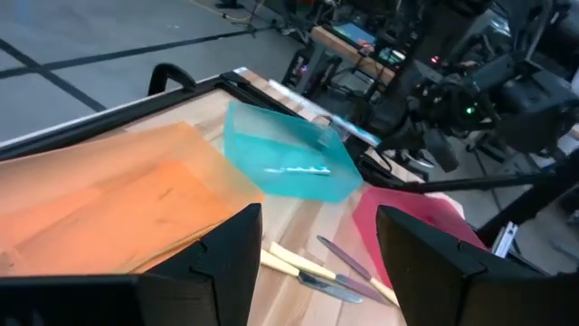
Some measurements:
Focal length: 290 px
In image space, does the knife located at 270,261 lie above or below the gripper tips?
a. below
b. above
a. below
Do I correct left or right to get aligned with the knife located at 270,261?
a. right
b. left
b. left
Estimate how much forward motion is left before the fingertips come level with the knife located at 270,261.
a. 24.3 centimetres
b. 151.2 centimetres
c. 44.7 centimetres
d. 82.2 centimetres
a. 24.3 centimetres
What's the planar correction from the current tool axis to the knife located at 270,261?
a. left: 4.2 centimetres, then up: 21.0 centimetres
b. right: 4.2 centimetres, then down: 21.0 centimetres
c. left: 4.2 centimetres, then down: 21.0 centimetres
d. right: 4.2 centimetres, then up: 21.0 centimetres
c. left: 4.2 centimetres, then down: 21.0 centimetres
